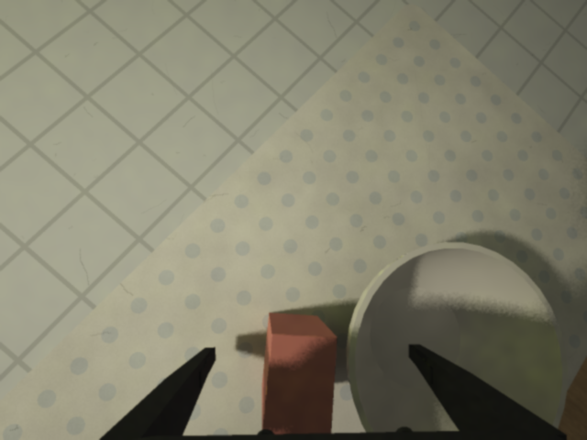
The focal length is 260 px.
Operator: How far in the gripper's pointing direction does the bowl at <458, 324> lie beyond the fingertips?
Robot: Roughly 2.6 centimetres
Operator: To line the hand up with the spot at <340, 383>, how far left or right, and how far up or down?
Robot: 1.8 centimetres right, 2.8 centimetres down
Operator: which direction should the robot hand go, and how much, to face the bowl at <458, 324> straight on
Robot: 9.3 centimetres right, 0.3 centimetres up
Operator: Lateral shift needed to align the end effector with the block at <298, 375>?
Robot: 0.8 centimetres left
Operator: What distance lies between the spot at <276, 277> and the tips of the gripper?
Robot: Roughly 4.5 centimetres
